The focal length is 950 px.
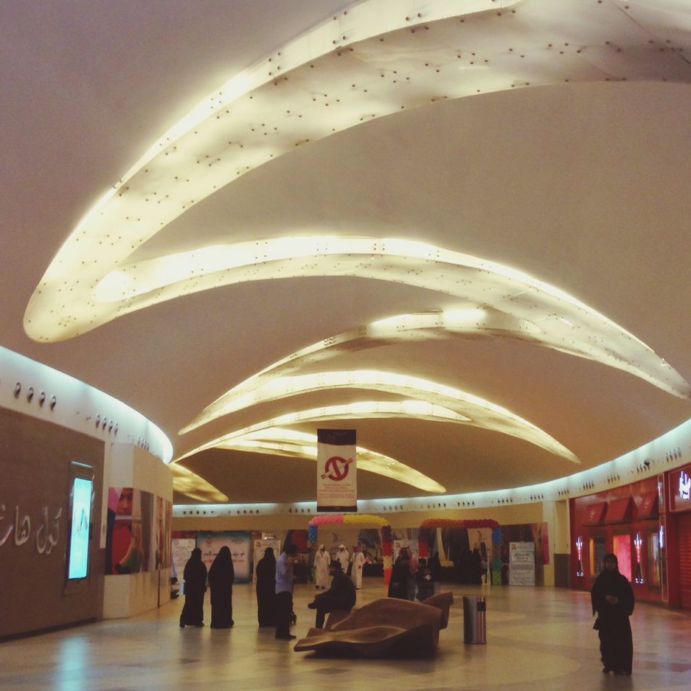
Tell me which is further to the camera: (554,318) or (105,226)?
(554,318)

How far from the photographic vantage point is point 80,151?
854 cm

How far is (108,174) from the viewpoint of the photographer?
8979 mm

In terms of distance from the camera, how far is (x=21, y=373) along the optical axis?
14516 mm

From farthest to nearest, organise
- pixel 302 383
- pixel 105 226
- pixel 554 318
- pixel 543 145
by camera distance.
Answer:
pixel 302 383 > pixel 554 318 > pixel 105 226 > pixel 543 145

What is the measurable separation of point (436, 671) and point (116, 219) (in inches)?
253

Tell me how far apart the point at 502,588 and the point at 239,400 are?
13.8m

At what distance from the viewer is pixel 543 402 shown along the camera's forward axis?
22.8 meters

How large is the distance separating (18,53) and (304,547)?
40799mm

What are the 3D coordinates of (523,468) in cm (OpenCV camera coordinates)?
(660, 455, 3465)

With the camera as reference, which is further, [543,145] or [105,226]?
[105,226]

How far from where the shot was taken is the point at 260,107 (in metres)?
9.14

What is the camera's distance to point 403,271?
14.8m

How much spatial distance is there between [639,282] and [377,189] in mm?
3613

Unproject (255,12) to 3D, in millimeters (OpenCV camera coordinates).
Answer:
(-659, -2446, 7147)

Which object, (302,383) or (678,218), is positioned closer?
(678,218)

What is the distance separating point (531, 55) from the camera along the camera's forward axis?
815cm

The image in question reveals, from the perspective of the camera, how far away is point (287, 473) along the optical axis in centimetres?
4346

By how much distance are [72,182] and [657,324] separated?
26.8 ft

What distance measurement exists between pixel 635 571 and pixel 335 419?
11.4 metres

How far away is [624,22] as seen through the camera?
7.40 metres

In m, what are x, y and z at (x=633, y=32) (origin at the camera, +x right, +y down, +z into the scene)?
(2.25, -2.45, 7.45)

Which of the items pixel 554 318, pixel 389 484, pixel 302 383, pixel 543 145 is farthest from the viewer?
pixel 389 484
